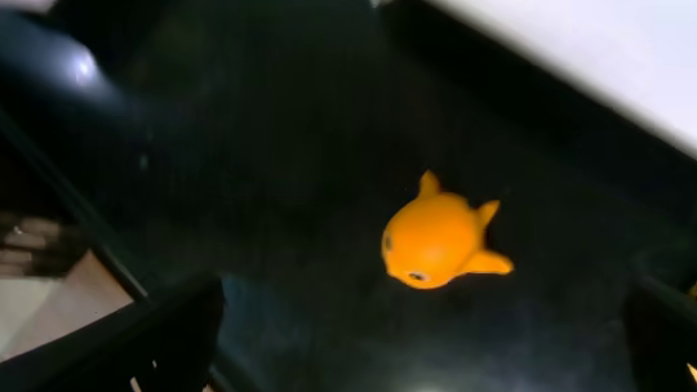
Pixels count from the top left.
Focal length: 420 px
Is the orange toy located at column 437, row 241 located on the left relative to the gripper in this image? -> No
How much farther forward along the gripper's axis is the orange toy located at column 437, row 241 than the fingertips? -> Approximately 15.8 centimetres.
